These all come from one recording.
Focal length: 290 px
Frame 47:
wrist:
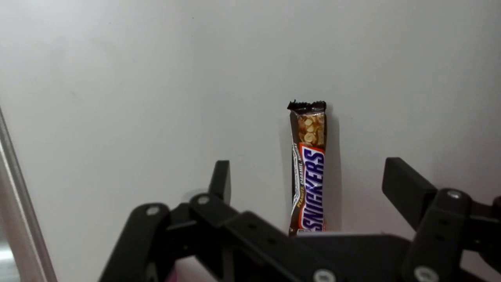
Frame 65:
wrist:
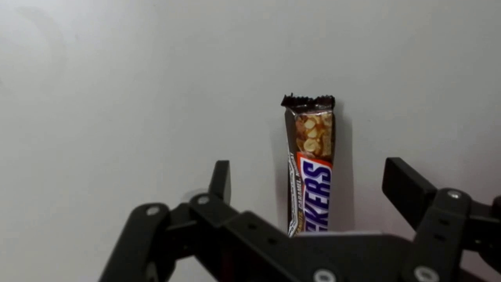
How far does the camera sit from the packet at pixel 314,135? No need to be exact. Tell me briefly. I'd say 17 centimeters.
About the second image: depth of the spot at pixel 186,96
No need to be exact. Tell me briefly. 19 centimeters, roughly.
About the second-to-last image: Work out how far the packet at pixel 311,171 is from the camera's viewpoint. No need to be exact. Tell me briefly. That's 24 centimeters.
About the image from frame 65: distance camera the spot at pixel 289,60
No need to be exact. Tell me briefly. Approximately 19 centimeters.
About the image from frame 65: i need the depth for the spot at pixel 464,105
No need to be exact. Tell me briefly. 19 centimeters, roughly.
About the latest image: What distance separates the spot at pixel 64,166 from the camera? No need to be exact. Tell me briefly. 20 centimeters.
